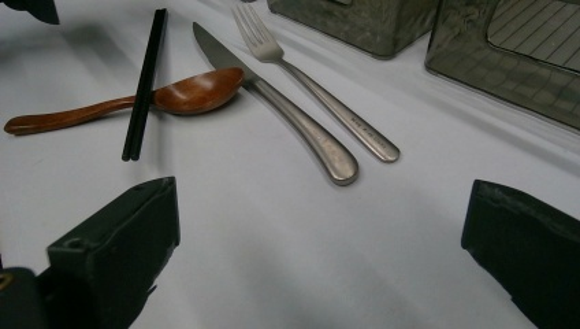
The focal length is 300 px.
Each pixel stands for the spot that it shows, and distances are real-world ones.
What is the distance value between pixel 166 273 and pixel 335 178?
0.097m

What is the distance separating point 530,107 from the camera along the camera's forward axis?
0.174m

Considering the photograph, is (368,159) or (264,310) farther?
(368,159)

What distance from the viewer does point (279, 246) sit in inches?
5.64

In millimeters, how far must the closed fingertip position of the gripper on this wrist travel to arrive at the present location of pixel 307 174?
55

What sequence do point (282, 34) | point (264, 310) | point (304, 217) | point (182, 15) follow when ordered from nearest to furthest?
point (264, 310)
point (304, 217)
point (282, 34)
point (182, 15)

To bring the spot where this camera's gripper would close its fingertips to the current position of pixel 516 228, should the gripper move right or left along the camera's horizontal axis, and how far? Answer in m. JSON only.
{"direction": "right", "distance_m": 0.046}

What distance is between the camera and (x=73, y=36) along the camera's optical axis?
1.064ft

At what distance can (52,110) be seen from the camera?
9.44 inches

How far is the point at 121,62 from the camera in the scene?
0.274 metres

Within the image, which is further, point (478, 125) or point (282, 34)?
point (282, 34)

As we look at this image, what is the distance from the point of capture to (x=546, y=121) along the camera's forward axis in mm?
169

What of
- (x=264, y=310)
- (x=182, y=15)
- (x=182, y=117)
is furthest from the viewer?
(x=182, y=15)

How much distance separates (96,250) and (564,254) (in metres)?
0.092

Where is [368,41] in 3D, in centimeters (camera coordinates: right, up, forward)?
(6.0, 9.2, 22.4)

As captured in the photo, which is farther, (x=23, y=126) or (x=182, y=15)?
(x=182, y=15)

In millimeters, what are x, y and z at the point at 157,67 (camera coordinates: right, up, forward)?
(-116, 85, 260)

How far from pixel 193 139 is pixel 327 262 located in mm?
119

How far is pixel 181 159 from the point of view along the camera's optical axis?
18.7 cm

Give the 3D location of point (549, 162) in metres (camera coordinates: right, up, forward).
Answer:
(0.134, 0.001, 0.153)

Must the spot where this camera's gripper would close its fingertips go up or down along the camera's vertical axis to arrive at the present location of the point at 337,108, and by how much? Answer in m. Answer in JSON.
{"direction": "up", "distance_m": 0.043}

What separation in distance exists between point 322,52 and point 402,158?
12.1cm

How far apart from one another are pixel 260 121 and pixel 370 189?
0.284ft

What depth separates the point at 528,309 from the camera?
0.069 meters

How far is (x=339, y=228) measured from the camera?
14.5cm

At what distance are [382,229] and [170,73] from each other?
0.212m

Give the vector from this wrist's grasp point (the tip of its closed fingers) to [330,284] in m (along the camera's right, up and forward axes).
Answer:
(0.009, -0.046, 0.017)
